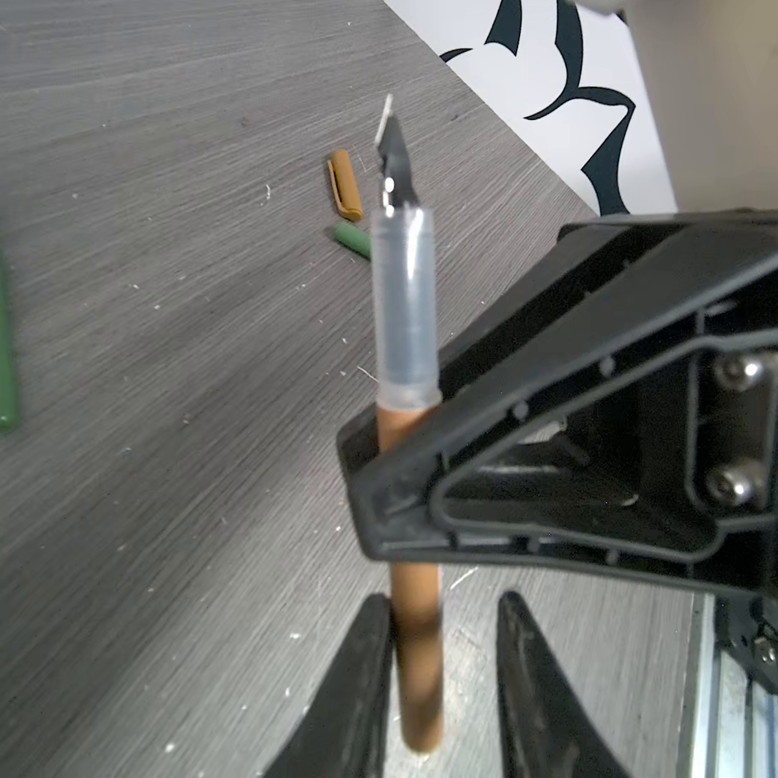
In the wrist image, what vertical offset does the green cap at (354, 242) have from the end effector's pointing axis? Give it in inches. No need to be exact. Number only. Positive means up.
Answer:
1
how much further forward from the gripper tips to the green cap at (354, 242)
Give it in inches. No need to be exact. Number only.
Answer:
10
In which lateral direction, left or right, does the green cap at (354, 242) sit relative to the gripper?
Answer:
left
How far away from the viewer does the orange-brown pen at (415, 648) sit? Give it in inches. No need to be exact. Number only.
Answer:
3
